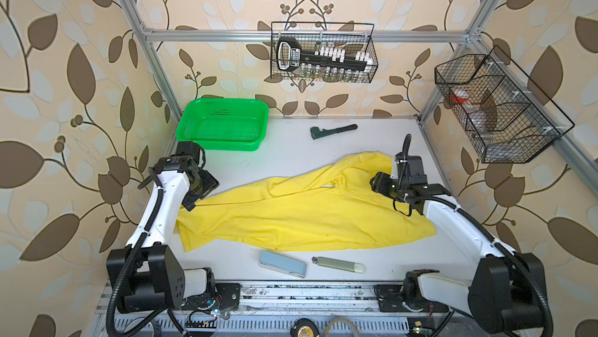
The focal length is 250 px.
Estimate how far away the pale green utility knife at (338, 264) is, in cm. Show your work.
Edges: (311, 260), (365, 269)
Physical span ≈ 16.9 cm
Span in pixels = √((365 - 311)² + (269 - 260)²) = 55 px
Distance = focal length × physical span / span in pixels = 250 × 16.9 / 55 = 76.8 cm
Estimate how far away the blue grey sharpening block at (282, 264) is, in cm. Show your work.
Edges: (259, 256), (306, 271)
Physical span ≈ 15.2 cm
Span in pixels = √((306 - 259)² + (271 - 256)²) = 49 px
Distance = focal length × physical span / span in pixels = 250 × 15.2 / 49 = 77.6 cm
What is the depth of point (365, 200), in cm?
94.5
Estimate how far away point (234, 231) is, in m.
0.87
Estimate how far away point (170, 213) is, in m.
0.49
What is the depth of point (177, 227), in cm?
89.3
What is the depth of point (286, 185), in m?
0.98
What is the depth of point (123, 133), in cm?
86.6
